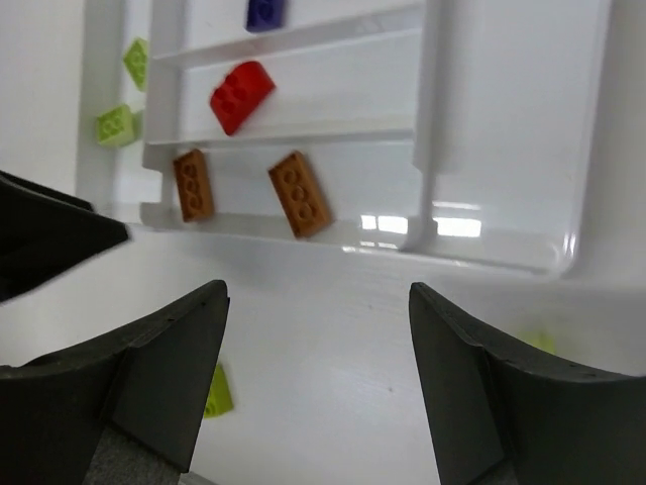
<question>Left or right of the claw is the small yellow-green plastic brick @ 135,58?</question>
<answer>left</answer>
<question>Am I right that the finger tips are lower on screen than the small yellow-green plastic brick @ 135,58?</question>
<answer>yes</answer>
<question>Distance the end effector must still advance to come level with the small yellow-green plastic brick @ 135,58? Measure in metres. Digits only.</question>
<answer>0.317</answer>
